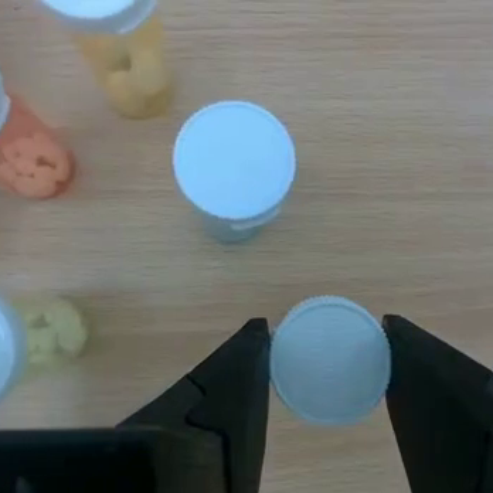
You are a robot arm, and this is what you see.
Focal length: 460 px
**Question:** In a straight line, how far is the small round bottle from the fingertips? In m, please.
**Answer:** 0.015 meters

